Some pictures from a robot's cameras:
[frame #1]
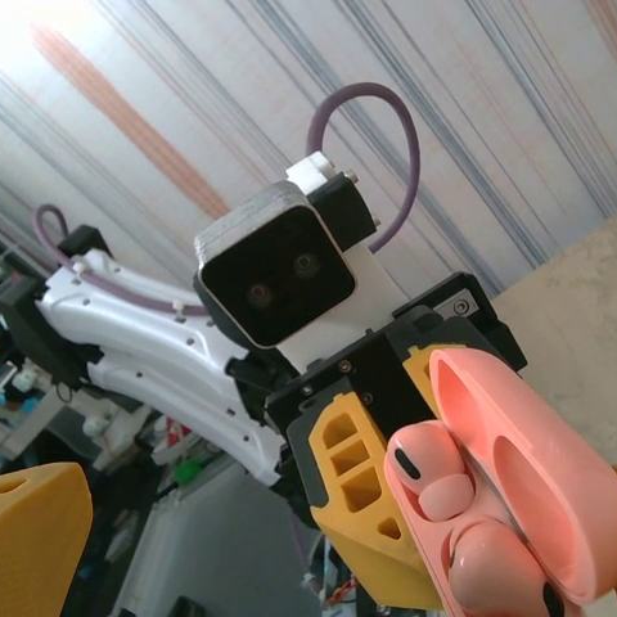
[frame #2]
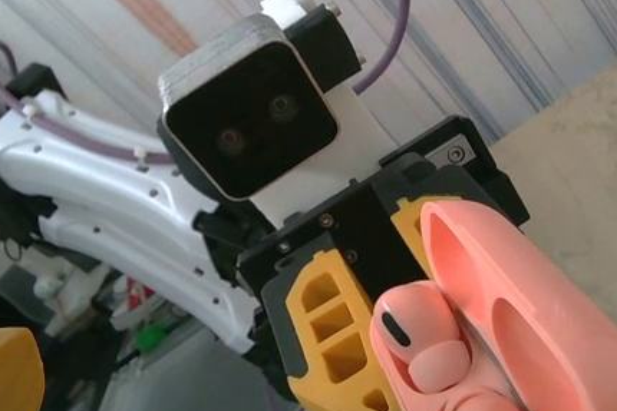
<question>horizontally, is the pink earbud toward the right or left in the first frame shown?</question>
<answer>right</answer>
